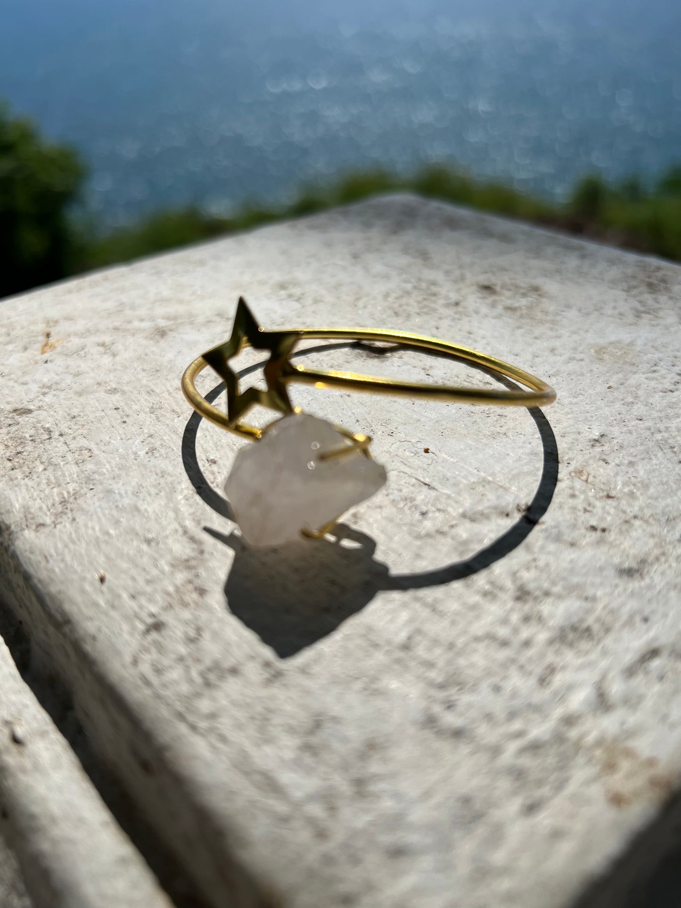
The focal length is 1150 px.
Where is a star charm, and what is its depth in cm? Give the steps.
Location: (271, 370)
Opposite edges: (242, 297), (255, 405)
Size in the image = √((255 - 242)² + (405 - 297)²) = 109 px
True size ≈ 1.8 cm
Depth = focal length · true size / size in the image = 1150 · 1.8 / 109 = 19.0 cm
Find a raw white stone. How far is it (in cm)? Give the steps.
Location: (296, 481)
Opposite edges: (233, 507), (363, 454)
Size in the image = √((363 - 233)² + (507 - 454)²) = 140 px
True size ≈ 2.2 cm
Depth = focal length · true size / size in the image = 1150 · 2.2 / 140 = 18.1 cm
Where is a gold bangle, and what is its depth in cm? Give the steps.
Location: (321, 429)
Opposite edges: (201, 415), (544, 382)
Size in the image = √((544 - 201)² + (415 - 382)²) = 345 px
True size ≈ 5.8 cm
Depth = focal length · true size / size in the image = 1150 · 5.8 / 345 = 19.3 cm
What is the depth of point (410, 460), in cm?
20.4
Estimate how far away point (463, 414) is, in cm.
22.0
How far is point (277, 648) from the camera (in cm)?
16.7
